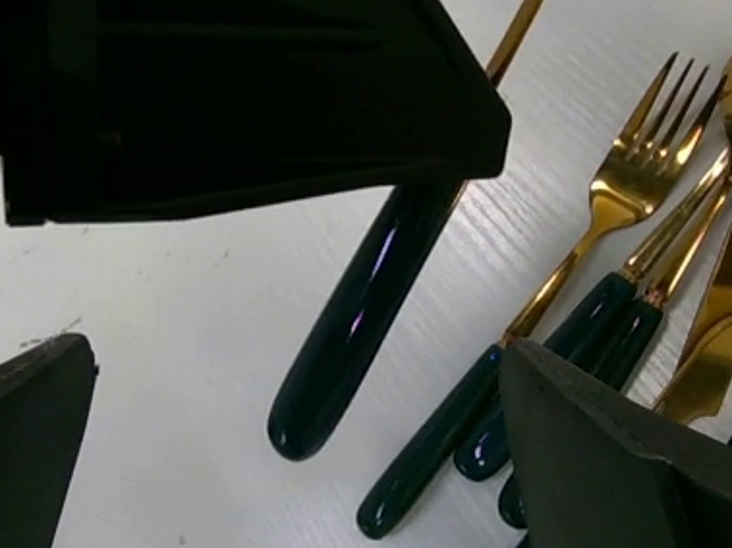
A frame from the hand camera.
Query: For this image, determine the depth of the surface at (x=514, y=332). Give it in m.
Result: I'd say 0.259 m.
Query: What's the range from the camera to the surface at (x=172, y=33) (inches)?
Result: It's 3.9 in away.
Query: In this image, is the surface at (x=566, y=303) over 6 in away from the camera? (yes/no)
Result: yes
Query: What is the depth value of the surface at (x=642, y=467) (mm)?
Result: I'd say 87 mm.
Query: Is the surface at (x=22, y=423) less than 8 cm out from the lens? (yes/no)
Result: no
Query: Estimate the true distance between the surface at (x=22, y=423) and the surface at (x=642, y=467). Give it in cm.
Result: It comes to 8.8 cm.
